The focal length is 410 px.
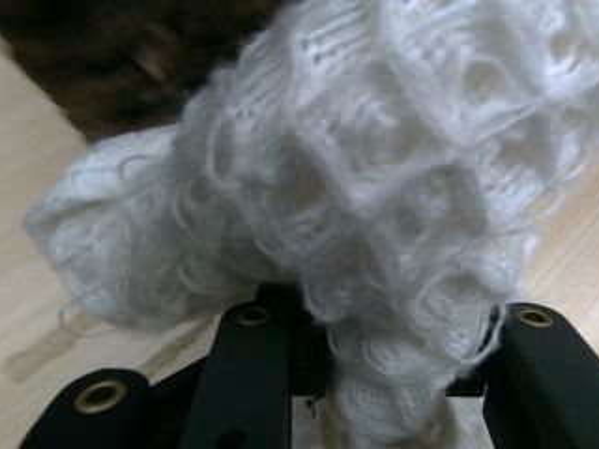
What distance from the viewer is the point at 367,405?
0.072 meters

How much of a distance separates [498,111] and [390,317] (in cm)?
3.5

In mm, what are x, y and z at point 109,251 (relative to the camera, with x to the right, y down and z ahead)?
(-35, 5, 77)

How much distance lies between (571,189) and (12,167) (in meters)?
0.204

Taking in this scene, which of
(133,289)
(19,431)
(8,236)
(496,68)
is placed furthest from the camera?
(8,236)

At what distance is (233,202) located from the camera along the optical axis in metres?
0.065

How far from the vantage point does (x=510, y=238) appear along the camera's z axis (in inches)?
2.38

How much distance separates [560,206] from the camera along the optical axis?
142 mm

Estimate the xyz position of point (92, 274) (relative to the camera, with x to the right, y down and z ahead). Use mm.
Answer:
(-38, 9, 78)

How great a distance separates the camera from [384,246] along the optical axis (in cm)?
5.9

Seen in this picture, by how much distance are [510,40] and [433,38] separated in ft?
0.034

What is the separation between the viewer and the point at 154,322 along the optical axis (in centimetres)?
8.5

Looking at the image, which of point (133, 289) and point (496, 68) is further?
point (133, 289)

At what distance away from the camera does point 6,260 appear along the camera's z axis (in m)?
0.137

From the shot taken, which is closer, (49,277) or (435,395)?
(435,395)

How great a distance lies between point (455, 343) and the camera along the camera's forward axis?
6.7 centimetres

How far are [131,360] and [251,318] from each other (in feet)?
0.211
